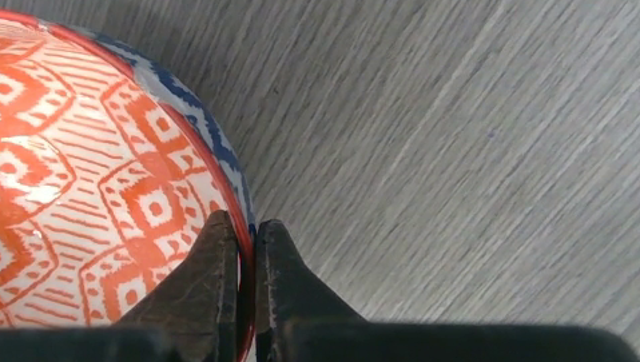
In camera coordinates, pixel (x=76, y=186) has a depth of 0.17 m.
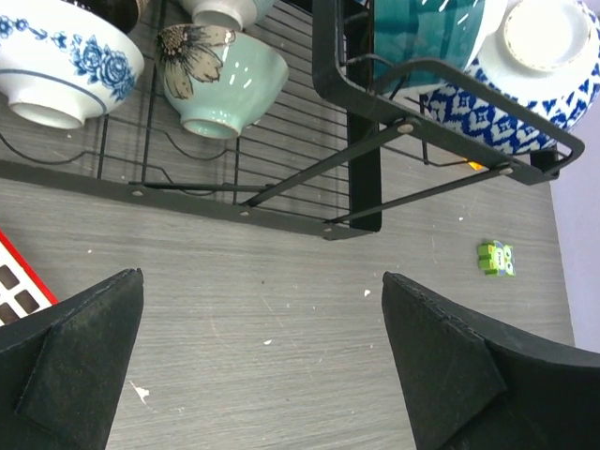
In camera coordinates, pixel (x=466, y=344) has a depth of 0.09 m.
